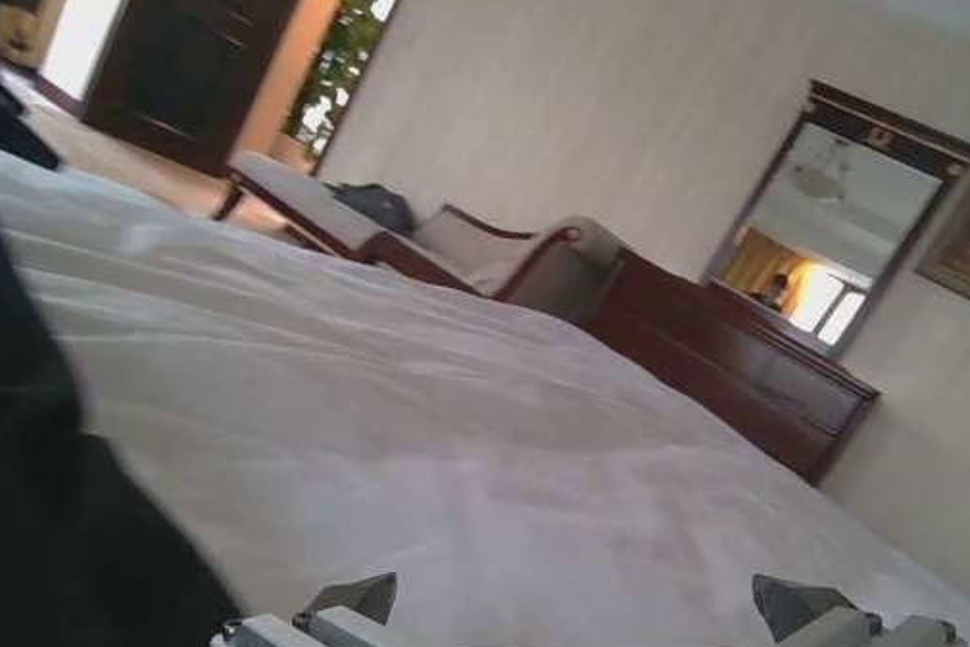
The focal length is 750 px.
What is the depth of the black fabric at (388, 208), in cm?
384.3
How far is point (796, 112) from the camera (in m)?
3.266
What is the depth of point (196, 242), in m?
0.606
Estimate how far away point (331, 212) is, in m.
3.424
